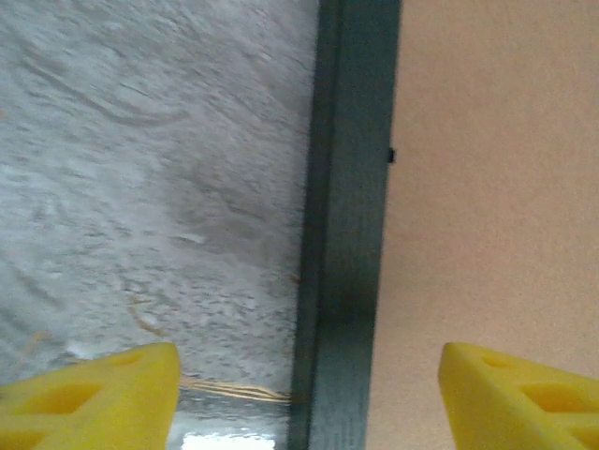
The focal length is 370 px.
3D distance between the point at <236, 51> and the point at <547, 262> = 14.3 cm.
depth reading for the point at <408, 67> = 12.7 cm.
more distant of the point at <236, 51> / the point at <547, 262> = The point at <547, 262>.
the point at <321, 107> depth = 11.3 cm.
